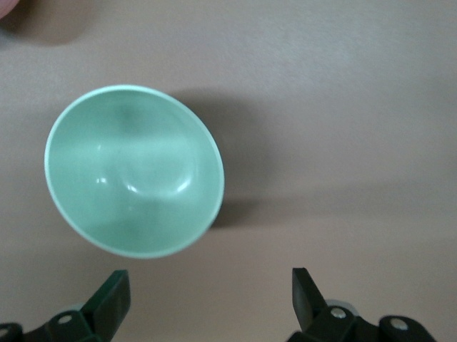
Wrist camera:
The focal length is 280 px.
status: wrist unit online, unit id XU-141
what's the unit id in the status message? the unit id is XU-141.
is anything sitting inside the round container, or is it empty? it's empty, with nothing in it but some shiny reflections.
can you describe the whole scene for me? the camera looks down at a plain greyish-beige surface with an empty mint green bowl left of centre, casting a shadow to its right. two black gripper fingers poke in at the bottom left and bottom right. a bit of something pink just shows in the top left corner.
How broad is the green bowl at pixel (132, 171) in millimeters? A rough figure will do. ~140 millimeters
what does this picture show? a mint green bowl on a plain pale surface, with two black gripper fingers at the bottom of the view.
